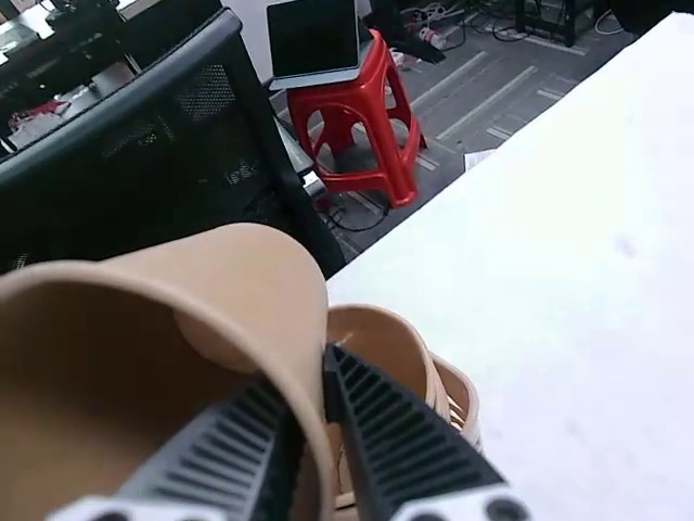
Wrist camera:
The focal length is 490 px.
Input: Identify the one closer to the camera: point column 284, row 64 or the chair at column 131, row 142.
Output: The chair at column 131, row 142
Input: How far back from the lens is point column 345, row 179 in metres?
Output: 1.470 m
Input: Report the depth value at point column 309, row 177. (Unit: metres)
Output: 0.746 m
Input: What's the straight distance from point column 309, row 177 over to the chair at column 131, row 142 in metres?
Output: 0.317 m
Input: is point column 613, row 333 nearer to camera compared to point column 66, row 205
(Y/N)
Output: Y
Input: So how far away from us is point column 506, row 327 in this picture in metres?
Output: 0.370 m
